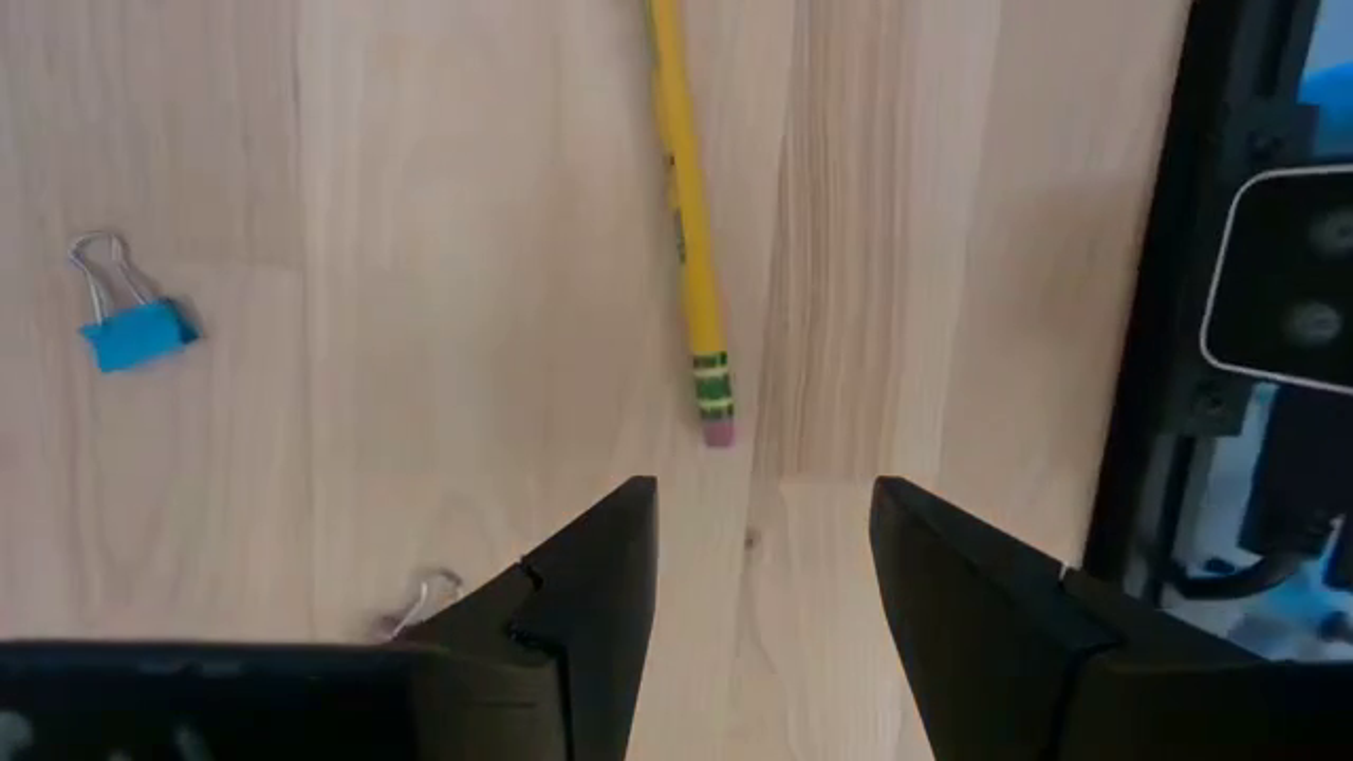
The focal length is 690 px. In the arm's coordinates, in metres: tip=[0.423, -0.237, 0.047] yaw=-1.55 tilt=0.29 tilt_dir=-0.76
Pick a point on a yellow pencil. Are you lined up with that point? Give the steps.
Yellow pencil: pixel (692, 288)
Spot straight below the gripper: (686, 442)
Offset right in the image ≈ 0.000 m
Offset up in the image ≈ 0.035 m
Image right, in the arm's axes = (cos(yaw), sin(yaw)) = (cos(-1.55), sin(-1.55)) = (0.021, -1.000)
Image up, in the arm's axes = (-sin(yaw), cos(yaw)) = (1.000, 0.021)
Move = offset right × image right + offset up × image up = 0.000 × (0.021, -1.000) + 0.035 × (1.000, 0.021) = (0.035, 0.001) m
New position = tip + move = (0.423, -0.237) + (0.035, 0.001) = (0.458, -0.236) m
Length of the move = √(0.035² + 0.001²) = 0.035 m
Lined up (within 0.02 m)? 0.035 ≥ 0.02, so no
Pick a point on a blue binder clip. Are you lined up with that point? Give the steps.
Blue binder clip: pixel (138, 335)
Spot straight below the gripper: (686, 442)
Offset right in the image ≈ -0.104 m
Offset up in the image ≈ 0.026 m
Image right, in the arm's axes = (cos(yaw), sin(yaw)) = (cos(-1.55), sin(-1.55)) = (0.021, -1.000)
Image up, in the arm's axes = (-sin(yaw), cos(yaw)) = (1.000, 0.021)
Move = offset right × image right + offset up × image up = -0.104 × (0.021, -1.000) + 0.026 × (1.000, 0.021) = (0.024, 0.105) m
New position = tip + move = (0.423, -0.237) + (0.024, 0.105) = (0.447, -0.132) m
Length of the move = √(0.024² + 0.105²) = 0.108 m
Lined up (within 0.02 m)? 0.108 ≥ 0.02, so no
